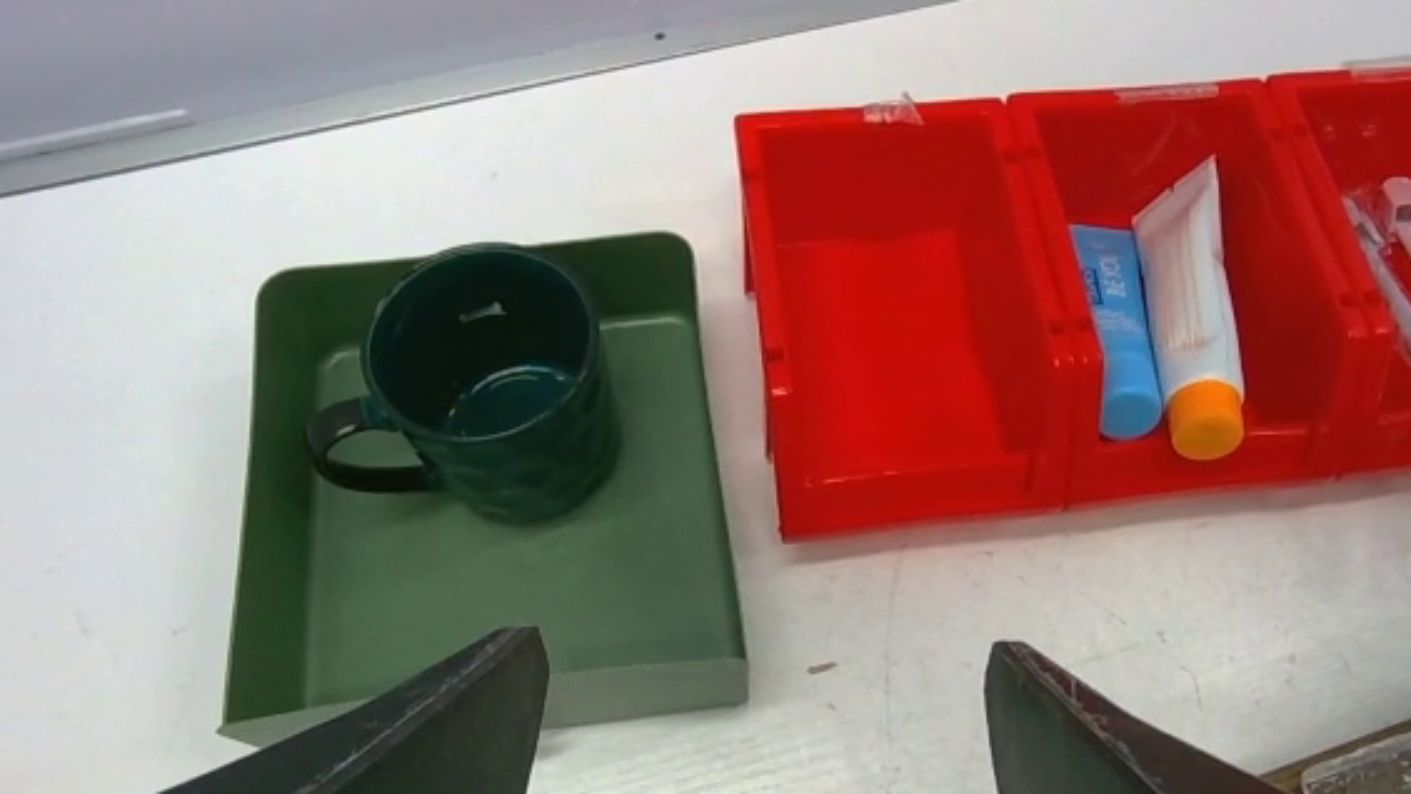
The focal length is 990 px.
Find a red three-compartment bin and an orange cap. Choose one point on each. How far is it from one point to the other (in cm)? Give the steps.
Red three-compartment bin: at (930, 345), depth ≈ 46.2 cm
Orange cap: at (1207, 408), depth ≈ 37.9 cm
Offset across the image ≈ 10.5 cm
Depth offset = 46.2 − 37.9 = 8.3 cm
Total distance = √(offset across the image² + depth offset²) = √(10.5² + 8.3²) = 13.4 cm
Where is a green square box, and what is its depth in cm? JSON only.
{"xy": [363, 585], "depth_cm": 41.5}
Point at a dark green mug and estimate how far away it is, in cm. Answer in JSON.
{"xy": [480, 358], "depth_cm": 42.9}
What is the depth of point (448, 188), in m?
0.50
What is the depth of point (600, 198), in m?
0.50
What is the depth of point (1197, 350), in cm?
39.5
